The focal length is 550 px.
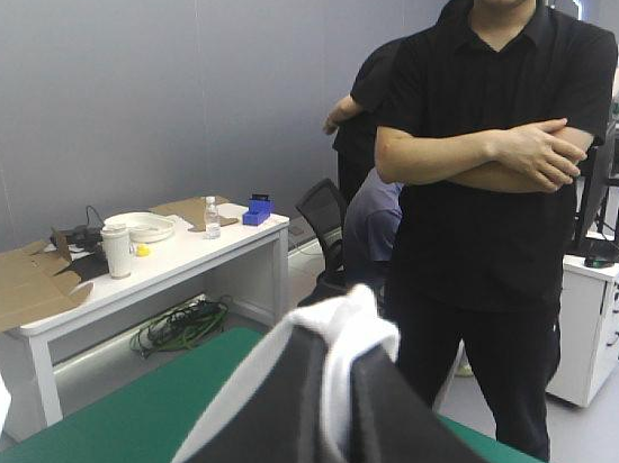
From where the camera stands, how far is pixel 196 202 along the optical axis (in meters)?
2.583

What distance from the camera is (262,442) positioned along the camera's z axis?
2.96 inches

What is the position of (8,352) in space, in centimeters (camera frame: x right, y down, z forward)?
(-86.1, 34.6, 164.8)

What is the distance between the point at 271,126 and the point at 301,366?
292.6 cm

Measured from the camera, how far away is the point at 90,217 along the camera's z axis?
90.69 inches

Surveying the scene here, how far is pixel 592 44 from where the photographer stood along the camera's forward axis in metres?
1.003

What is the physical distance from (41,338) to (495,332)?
1.188 m

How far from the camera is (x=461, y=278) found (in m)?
1.209

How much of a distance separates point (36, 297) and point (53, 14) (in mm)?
1041

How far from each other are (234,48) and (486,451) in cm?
223.4

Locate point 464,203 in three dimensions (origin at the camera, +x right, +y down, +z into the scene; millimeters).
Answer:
(321, -57, 1143)

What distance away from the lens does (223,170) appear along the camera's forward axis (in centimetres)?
278.0

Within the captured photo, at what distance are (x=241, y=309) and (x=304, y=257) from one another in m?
0.593

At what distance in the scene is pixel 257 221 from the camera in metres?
2.403

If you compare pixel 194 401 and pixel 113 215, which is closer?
pixel 194 401

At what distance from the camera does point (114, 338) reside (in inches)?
105.54

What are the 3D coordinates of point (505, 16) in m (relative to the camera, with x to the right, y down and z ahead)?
(0.368, -0.404, 1.027)

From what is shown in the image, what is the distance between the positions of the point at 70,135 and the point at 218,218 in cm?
63.9

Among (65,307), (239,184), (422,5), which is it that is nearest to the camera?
(65,307)

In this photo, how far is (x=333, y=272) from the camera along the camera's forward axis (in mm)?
2239

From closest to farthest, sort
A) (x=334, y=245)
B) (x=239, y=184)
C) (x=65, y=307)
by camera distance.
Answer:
(x=65, y=307) < (x=334, y=245) < (x=239, y=184)

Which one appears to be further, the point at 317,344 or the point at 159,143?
the point at 159,143

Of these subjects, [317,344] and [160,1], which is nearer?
[317,344]
